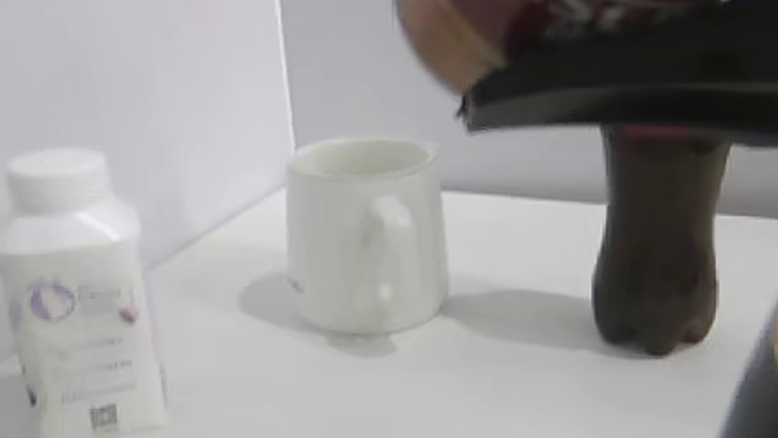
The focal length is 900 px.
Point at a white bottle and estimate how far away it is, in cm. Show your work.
Pixel: (79, 297)
Endpoints: (52, 149), (100, 434)
Size in pixels = √((100 − 52)² + (434 − 149)²) = 289 px
Physical size ≈ 12.5 cm
Distance from the camera = focal length × physical size ÷ size in pixels = 900 × 12.5 ÷ 289 = 38.9 cm
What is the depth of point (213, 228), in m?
0.663
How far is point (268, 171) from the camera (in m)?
0.735
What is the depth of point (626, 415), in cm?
40.9
